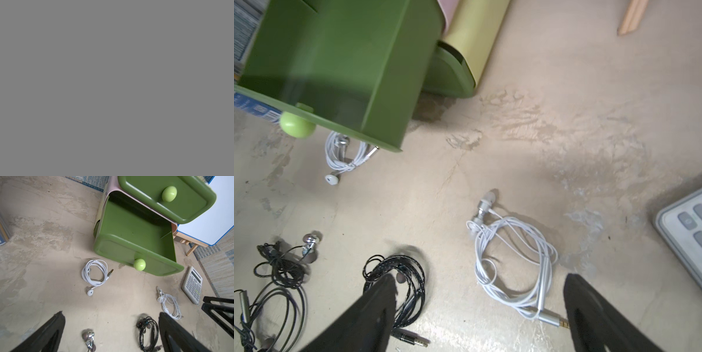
How far is the white coiled wired earphones @ (510,261) in front of your fingers, counting only the gripper's forward direction? (Unit: cm) A rough figure will do. Leave out the unit.
7
Does aligning the hand with the white coiled wired earphones @ (510,261) involve moving right? Return a boolean.
True
